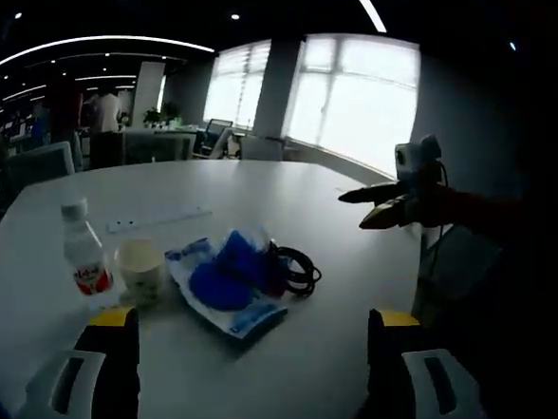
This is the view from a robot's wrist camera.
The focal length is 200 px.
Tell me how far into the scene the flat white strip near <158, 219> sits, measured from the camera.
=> 43.2 centimeters
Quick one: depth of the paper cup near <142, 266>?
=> 20.7 centimeters
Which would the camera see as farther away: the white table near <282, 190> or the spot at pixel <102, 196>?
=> The white table near <282, 190>
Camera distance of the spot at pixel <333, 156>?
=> 256.5 centimeters
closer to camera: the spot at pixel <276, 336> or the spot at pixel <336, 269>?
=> The spot at pixel <276, 336>
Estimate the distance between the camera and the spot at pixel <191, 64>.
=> 406.5 centimeters
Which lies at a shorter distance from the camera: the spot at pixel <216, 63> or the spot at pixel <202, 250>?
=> The spot at pixel <202, 250>
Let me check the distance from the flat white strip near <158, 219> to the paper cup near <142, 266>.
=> 25.9 centimeters
